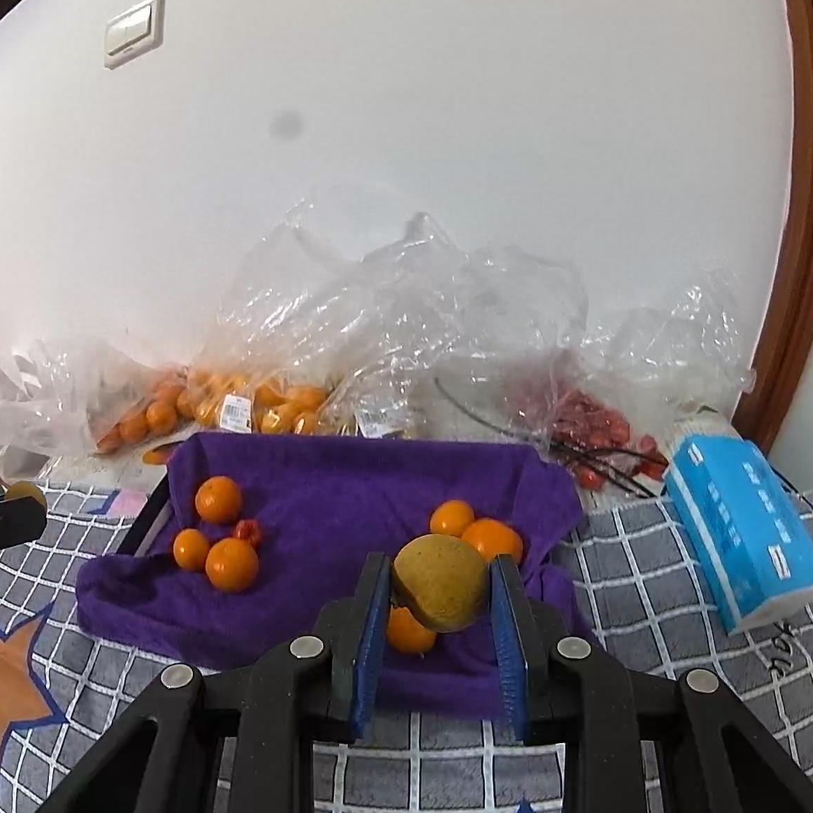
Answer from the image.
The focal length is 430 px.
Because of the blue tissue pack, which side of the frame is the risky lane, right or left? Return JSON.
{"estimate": "right"}
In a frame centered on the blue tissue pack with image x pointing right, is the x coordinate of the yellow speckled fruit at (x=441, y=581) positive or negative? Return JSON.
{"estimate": "negative"}
